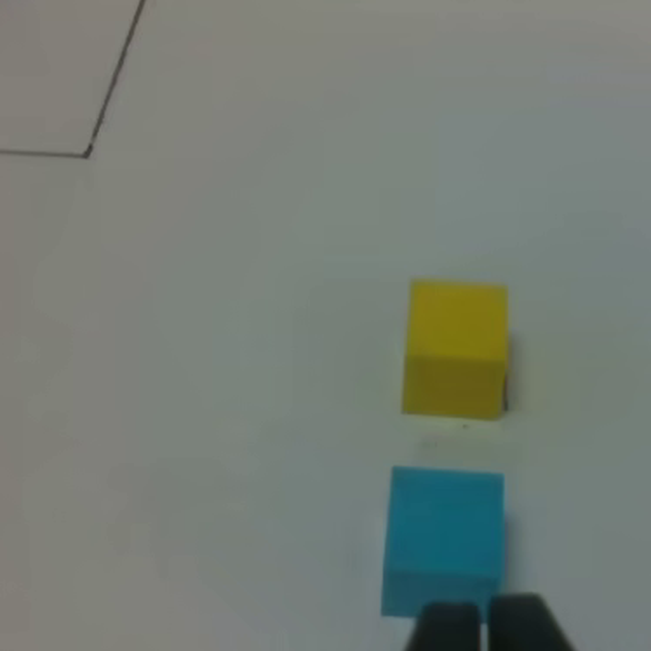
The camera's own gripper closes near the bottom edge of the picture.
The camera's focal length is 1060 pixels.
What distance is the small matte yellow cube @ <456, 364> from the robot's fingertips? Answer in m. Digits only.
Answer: 0.29
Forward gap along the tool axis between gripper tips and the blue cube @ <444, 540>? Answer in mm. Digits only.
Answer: 208
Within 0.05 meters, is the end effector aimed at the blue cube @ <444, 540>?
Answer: no
